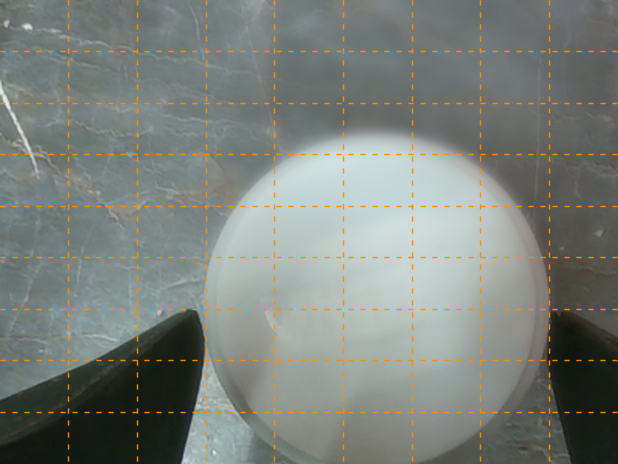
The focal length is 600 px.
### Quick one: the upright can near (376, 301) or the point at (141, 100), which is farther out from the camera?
the point at (141, 100)

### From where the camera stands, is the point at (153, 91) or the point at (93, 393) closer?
The point at (93, 393) sits closer.

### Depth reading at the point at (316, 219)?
4.5 in.

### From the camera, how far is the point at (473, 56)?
It's 7.5 in away.

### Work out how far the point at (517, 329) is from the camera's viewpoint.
It's 4.2 in away.

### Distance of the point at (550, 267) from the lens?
About 7.0 in from the camera.

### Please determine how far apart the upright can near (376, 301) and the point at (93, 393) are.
2.0 in

